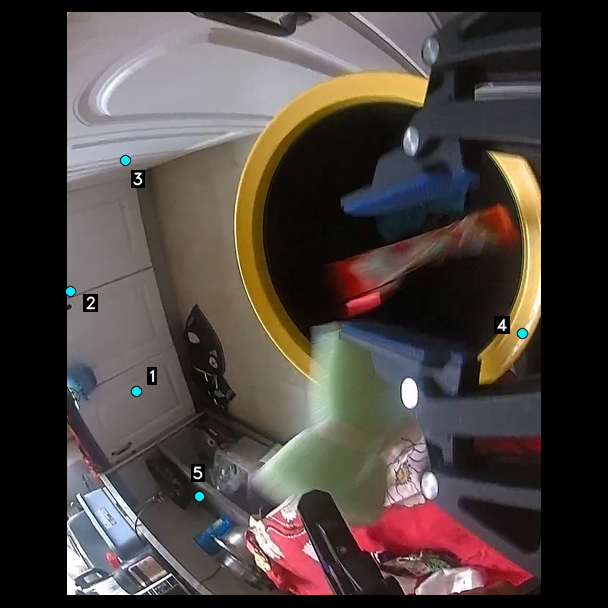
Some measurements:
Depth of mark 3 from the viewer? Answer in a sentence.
Mark 3 has a depth from the camera of 0.716 m.
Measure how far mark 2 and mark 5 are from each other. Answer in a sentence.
The distance from mark 2 to mark 5 is 1.108 m.
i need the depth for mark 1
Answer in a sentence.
Mark 1 is at a depth of 1.318 m.
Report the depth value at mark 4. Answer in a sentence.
The estimated depth of mark 4 from the camera is 0.176 m.
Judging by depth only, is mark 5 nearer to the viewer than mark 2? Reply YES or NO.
NO
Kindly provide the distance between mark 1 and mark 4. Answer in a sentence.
The estimated distance from mark 4 to mark 1 is 1.528 m.
